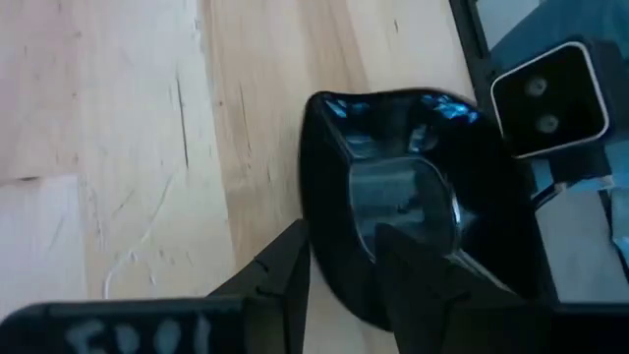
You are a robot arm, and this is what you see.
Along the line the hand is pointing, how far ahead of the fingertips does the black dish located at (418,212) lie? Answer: 0.023 metres
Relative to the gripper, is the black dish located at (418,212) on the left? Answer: no
